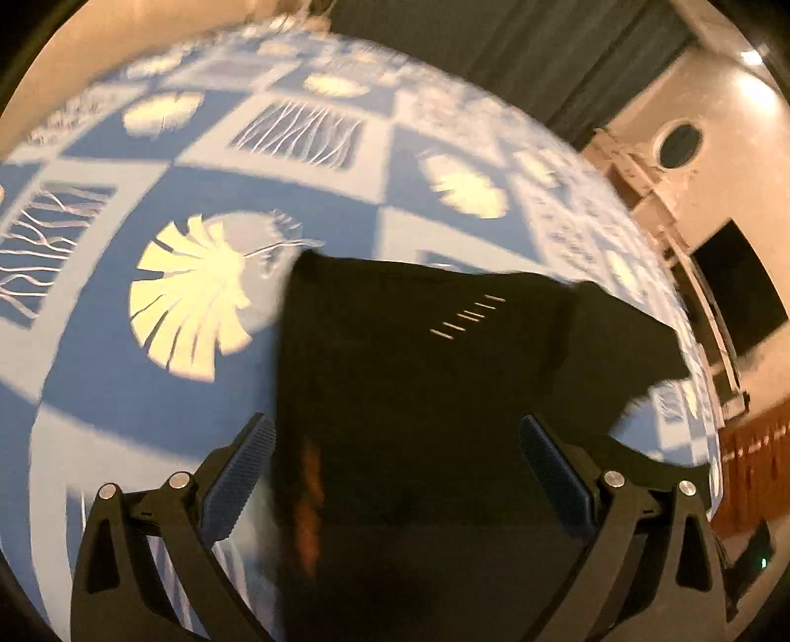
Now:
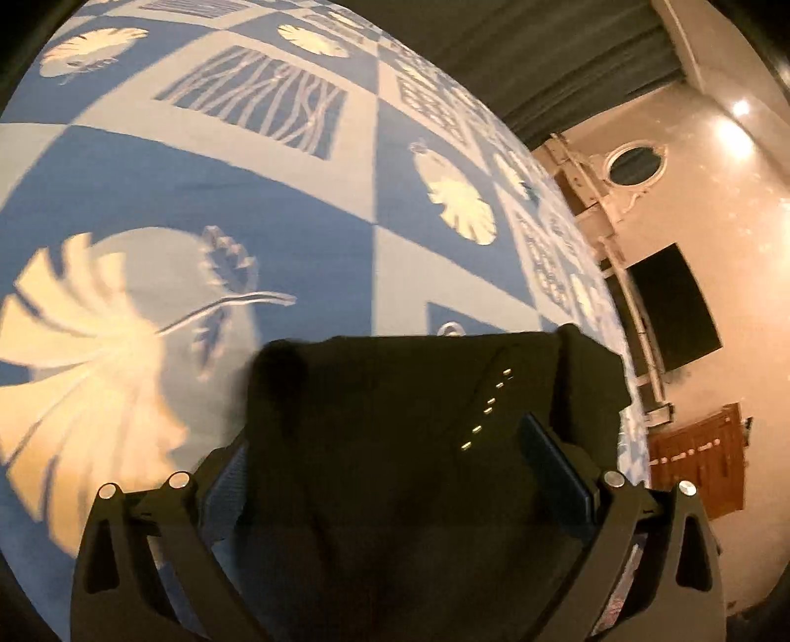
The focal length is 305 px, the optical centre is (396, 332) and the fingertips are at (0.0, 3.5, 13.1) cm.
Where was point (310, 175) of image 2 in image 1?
[338, 180]
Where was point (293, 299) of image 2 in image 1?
[323, 243]
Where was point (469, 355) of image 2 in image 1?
[461, 283]
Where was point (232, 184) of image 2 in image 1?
[285, 189]
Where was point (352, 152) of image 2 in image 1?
[370, 162]
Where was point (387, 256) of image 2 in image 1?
[392, 222]
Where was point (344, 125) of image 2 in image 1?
[364, 145]
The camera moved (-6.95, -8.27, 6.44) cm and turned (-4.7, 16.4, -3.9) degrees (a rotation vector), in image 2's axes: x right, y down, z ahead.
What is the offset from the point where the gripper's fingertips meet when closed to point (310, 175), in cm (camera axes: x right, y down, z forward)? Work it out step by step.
Match in image 1: (338, 180)
Lens distortion: large, but it has little effect on this depth
Corrected for the turn = (338, 180) rotated by (4.7, -16.4, 3.9) degrees = (248, 122)
Shift in x = 248 - 310 = -62 px
Pixels from centre = 248 - 396 = -148 px
Depth = (focal length * move right - pixels from centre * move ahead) / shift = (305 * (-6.95) - (-148) * 6.44) / (-62) = (-2119.75 - (-953.12)) / (-62) = -1166.63 / (-62) = 18.8 cm
Right of the camera: about -6.1 cm
Down from the camera: about -11.0 cm
Offset = (right, down, depth) - fingertips = (-6.1, -11.0, 18.8) - (0.0, 3.5, 13.1) = (-6.1, -14.5, 5.7) cm
Would the fingertips close on that exact spot? no
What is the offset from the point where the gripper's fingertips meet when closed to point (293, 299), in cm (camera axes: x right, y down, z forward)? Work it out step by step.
Match in image 1: (323, 243)
Lens distortion: too large to triangulate
Estimated depth: about 14.6 cm
Right of the camera: about -5.2 cm
Down from the camera: about -1.7 cm
Offset = (right, down, depth) - fingertips = (-5.2, -1.7, 14.6) - (0.0, 3.5, 13.1) = (-5.2, -5.2, 1.5) cm
Would the fingertips close on that exact spot? no
